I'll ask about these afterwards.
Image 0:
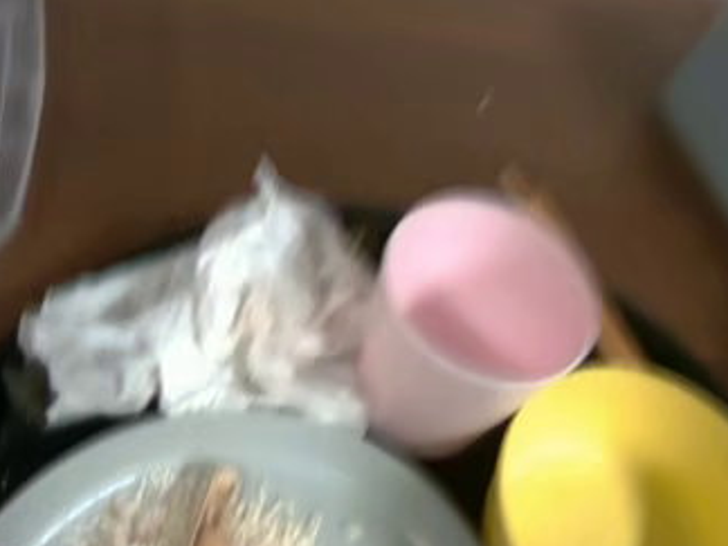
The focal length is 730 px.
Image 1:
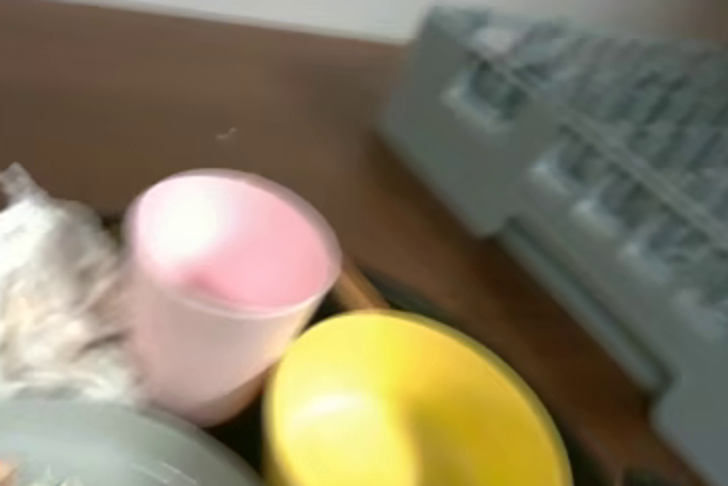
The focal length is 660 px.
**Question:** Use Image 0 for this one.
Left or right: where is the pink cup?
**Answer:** Right.

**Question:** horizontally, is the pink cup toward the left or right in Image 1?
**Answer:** Left.

